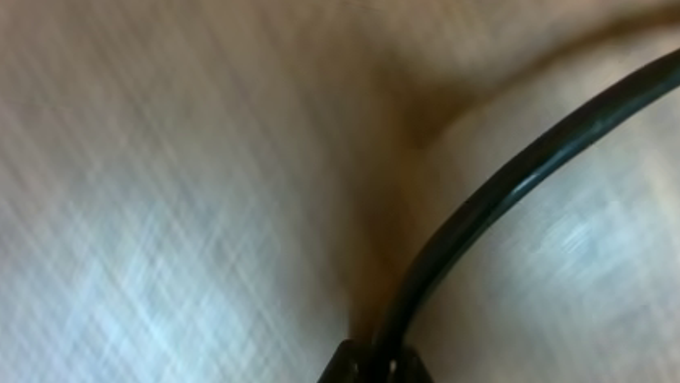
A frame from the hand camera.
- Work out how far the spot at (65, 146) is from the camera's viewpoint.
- 0.095 m
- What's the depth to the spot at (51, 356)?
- 0.107 m
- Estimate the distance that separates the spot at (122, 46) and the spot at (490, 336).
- 0.084 m
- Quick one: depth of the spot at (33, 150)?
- 0.096 m
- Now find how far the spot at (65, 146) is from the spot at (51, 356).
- 0.042 m
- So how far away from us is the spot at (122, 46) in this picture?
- 0.090 m
